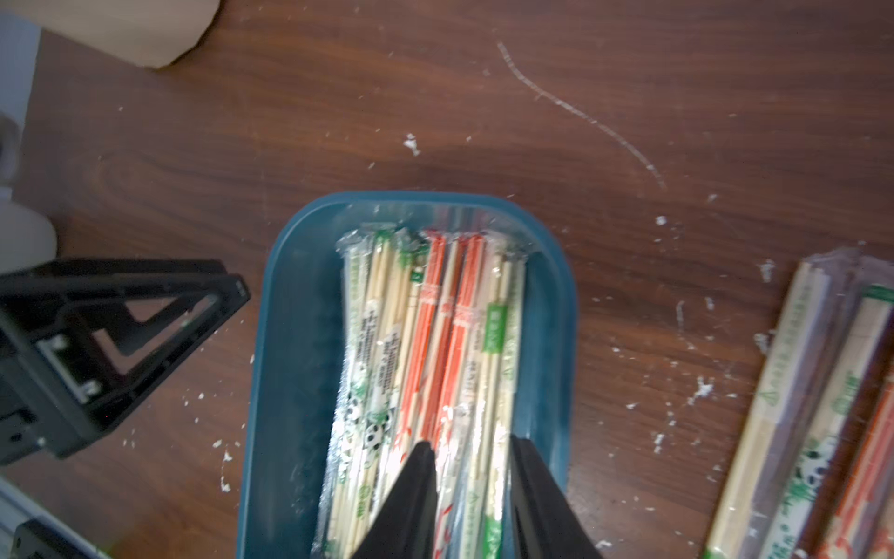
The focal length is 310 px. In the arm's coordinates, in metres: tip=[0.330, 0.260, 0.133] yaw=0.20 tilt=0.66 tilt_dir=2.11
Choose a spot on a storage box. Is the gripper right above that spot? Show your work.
Storage box: at (290, 339)
Going straight down, the gripper lands at: (506, 399)
Gap right in the picture ≈ -0.128 m
Gap up in the picture ≈ 0.032 m
Picture right, in the arm's axes = (cos(yaw), sin(yaw)) = (cos(0.20), sin(0.20)) = (0.980, 0.199)
Picture up, in the arm's axes = (-sin(yaw), cos(yaw)) = (-0.199, 0.980)
Move = gap right × picture right + gap up × picture up = -0.128 × (0.980, 0.199) + 0.032 × (-0.199, 0.980) = (-0.132, 0.006) m
Target = tip + move = (0.330, 0.260) + (-0.132, 0.006) = (0.198, 0.266) m
Length of the move = √((-0.132)² + 0.006²) = 0.132 m
Lined up (within 0.02 m)? 0.132 ≥ 0.02, so no
